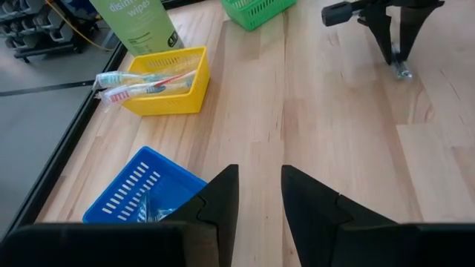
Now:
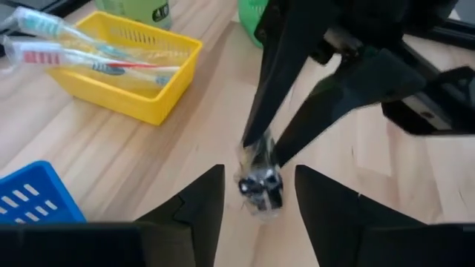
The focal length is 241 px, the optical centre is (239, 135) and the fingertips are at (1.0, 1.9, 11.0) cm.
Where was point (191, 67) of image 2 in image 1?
[205, 65]
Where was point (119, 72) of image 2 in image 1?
[162, 88]
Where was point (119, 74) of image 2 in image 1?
[163, 90]
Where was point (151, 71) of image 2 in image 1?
[181, 79]
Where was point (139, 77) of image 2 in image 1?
[175, 86]
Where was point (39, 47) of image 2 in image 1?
[116, 90]
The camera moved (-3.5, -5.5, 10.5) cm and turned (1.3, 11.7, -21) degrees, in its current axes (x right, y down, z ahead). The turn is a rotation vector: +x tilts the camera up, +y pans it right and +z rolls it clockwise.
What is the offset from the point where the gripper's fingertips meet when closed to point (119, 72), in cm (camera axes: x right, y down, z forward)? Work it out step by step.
In image 1: (162, 88)
Lens distortion: small
Without the rotation = (162, 88) rotated by (-1.3, -11.7, 21) degrees = (129, 54)
Shift in y = 54 - 72 = -18 px
Pixels from centre = 54 - 135 = -81 px
Depth = (focal length · move down - pixels from centre · move ahead) / shift = (241 · (-5.5) - (-81) · 10.5) / (-18) = (-1325.5 - (-850.5)) / (-18) = -475 / (-18) = 26.4 cm
Right of the camera ≈ -13.3 cm
Down from the camera ≈ -7.0 cm
Offset = (right, down, depth) - fingertips = (-13.3, -7.0, 26.4) - (1.0, 1.9, 11.0) = (-14.3, -8.9, 15.4) cm
If I closed now, would that point be between the fingertips? no
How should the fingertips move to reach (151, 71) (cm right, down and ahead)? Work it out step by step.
In image 1: (181, 79)
Lens distortion: small
Without the rotation = (181, 79) rotated by (-1.3, -11.7, 21) degrees = (152, 54)
Shift in y = 54 - 71 = -17 px
Pixels from centre = 54 - 135 = -81 px
Depth = (focal length · move down - pixels from centre · move ahead) / shift = (241 · (-5.5) - (-81) · 10.5) / (-17) = (-1325.5 - (-850.5)) / (-17) = -475 / (-17) = 27.9 cm
Right of the camera = (x - centre x) · depth / focal length = (151 - 239) · 27.9 / 241 = -10.2 cm
Down from the camera = (y - centre y) · depth / focal length = (71 - 135) · 27.9 / 241 = -7.4 cm
Offset = (right, down, depth) - fingertips = (-10.2, -7.4, 27.9) - (1.0, 1.9, 11.0) = (-11.2, -9.3, 16.9) cm
If I closed now, would that point be between the fingertips? no
